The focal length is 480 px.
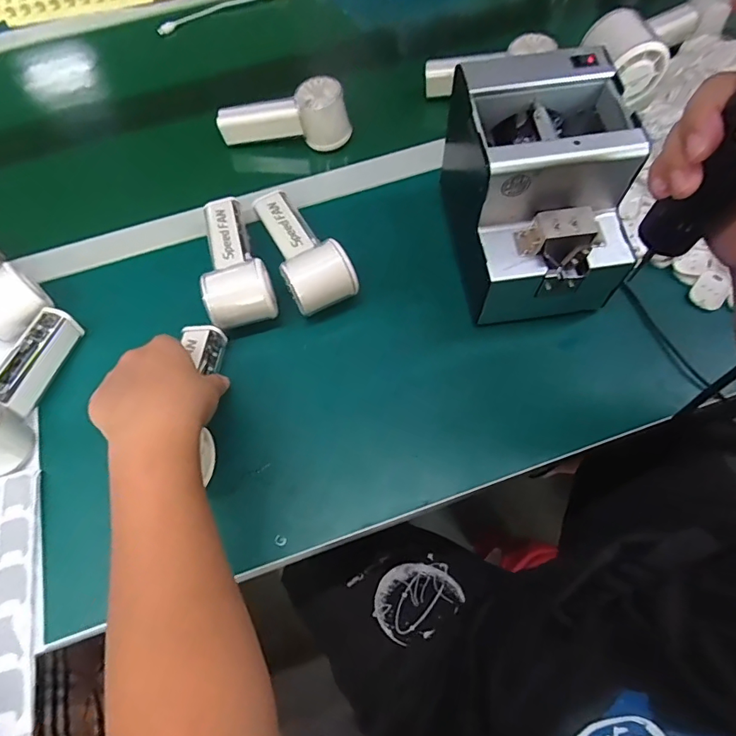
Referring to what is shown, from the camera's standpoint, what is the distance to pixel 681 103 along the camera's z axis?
51.0 centimetres

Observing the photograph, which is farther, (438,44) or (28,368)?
(438,44)

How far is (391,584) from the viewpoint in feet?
1.669

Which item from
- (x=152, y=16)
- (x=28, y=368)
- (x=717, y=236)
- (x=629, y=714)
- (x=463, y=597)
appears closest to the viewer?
(x=629, y=714)

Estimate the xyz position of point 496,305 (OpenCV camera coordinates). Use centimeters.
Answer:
(12.2, -6.0, 45.9)

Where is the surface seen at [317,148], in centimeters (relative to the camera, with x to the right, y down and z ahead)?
(-6.1, -26.4, 57.8)

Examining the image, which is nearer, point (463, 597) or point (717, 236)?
point (717, 236)

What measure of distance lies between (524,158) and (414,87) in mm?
295

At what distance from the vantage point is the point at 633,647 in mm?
260

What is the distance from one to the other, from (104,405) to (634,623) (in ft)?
1.188

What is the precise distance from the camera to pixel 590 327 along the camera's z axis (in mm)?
459

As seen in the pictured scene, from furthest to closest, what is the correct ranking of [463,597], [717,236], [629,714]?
[463,597]
[717,236]
[629,714]

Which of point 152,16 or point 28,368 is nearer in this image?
point 28,368

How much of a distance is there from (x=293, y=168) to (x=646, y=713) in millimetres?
608

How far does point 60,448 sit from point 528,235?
18.15 inches

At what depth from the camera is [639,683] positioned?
0.234 meters

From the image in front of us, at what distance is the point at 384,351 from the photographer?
46.9 centimetres

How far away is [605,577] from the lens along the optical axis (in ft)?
1.148

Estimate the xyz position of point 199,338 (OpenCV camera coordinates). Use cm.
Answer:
(-15.4, -2.7, 43.8)

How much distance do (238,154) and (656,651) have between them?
2.028 feet

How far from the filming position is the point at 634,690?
23.1cm

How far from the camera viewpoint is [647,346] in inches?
17.73

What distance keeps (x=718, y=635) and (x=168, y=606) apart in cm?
28.2
